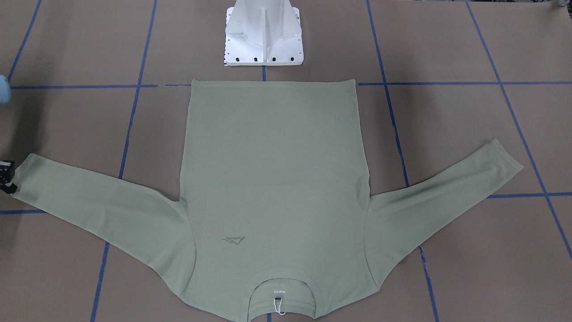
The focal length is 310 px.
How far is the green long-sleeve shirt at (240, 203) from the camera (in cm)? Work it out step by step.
Edges: (26, 203), (455, 203)
Actual size ≈ 114.4 cm
Apparent size = 455 - 26 = 429 px
Depth = focal length · actual size / apparent size = 310 · 114.4 / 429 = 82.7 cm
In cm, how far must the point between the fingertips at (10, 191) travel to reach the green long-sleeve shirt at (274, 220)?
69.0
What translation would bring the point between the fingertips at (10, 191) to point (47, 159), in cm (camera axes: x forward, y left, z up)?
4.9, -5.9, 8.4
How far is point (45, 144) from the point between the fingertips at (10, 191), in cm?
15.1
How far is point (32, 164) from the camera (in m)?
0.843
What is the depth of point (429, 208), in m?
0.845
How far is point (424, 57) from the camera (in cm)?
107.6
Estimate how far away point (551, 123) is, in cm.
98.7
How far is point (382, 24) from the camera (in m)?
1.135
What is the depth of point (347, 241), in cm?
79.8
